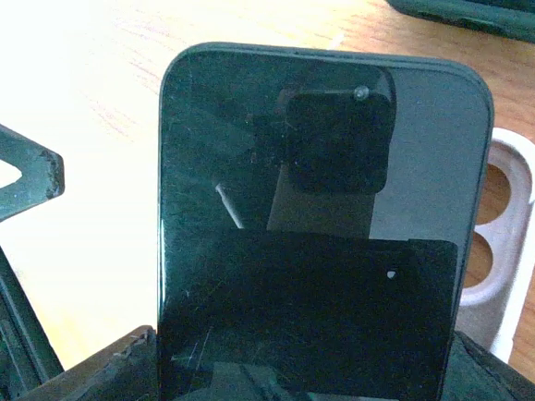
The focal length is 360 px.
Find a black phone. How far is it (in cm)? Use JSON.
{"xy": [323, 171], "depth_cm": 7.8}
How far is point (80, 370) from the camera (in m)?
0.066
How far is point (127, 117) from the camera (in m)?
0.198
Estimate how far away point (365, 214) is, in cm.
7.9
